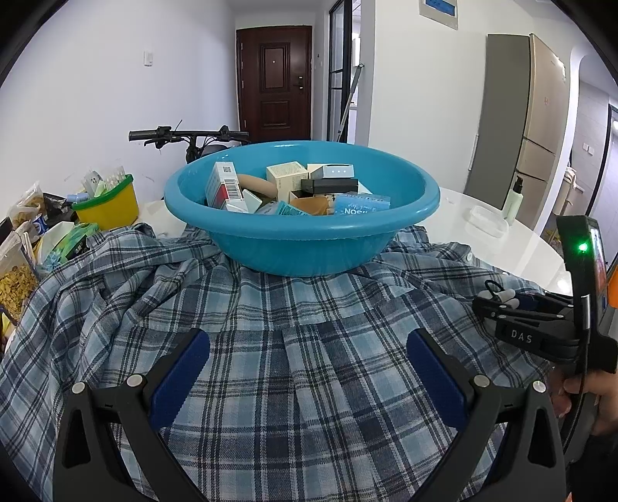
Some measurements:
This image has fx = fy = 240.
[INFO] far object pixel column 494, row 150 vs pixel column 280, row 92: pixel column 280, row 92
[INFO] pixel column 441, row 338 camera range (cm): 19.3
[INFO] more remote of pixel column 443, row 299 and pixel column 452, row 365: pixel column 443, row 299
